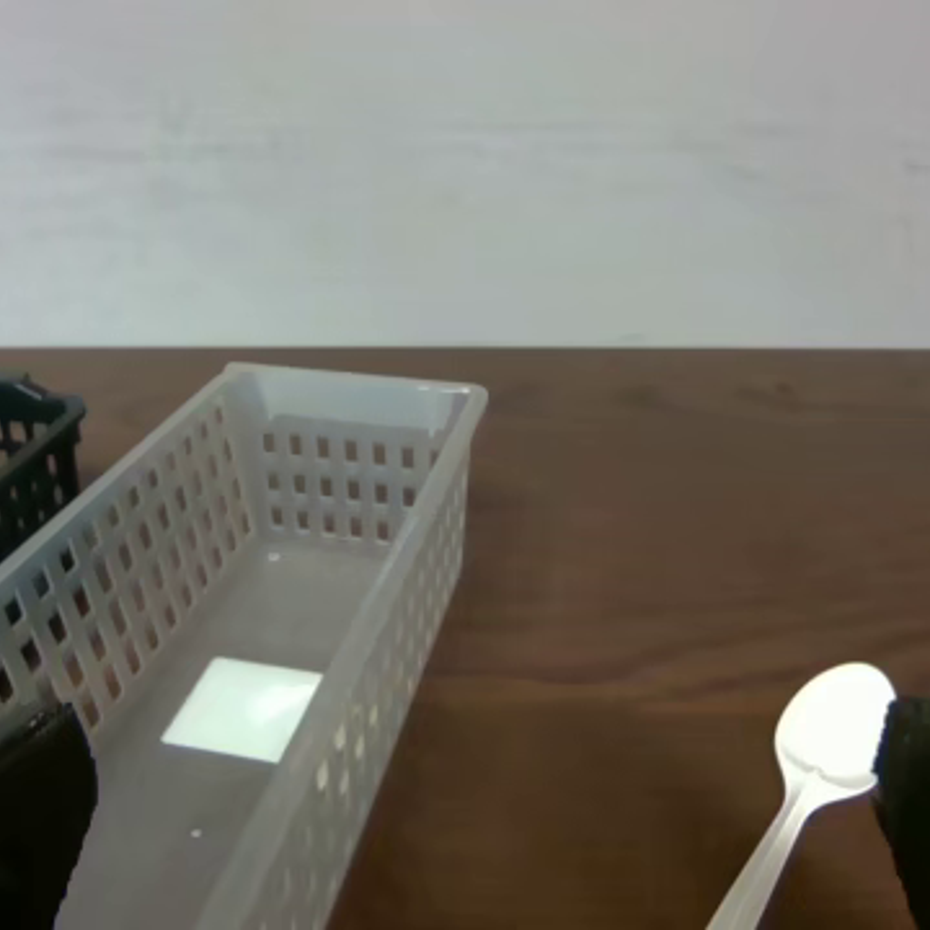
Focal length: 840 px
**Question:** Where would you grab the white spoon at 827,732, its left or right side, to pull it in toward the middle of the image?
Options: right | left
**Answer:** left

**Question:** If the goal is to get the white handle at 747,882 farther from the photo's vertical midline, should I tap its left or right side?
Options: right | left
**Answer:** left

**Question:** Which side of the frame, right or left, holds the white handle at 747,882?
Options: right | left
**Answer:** right

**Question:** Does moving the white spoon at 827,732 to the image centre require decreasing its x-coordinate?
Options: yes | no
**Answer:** yes

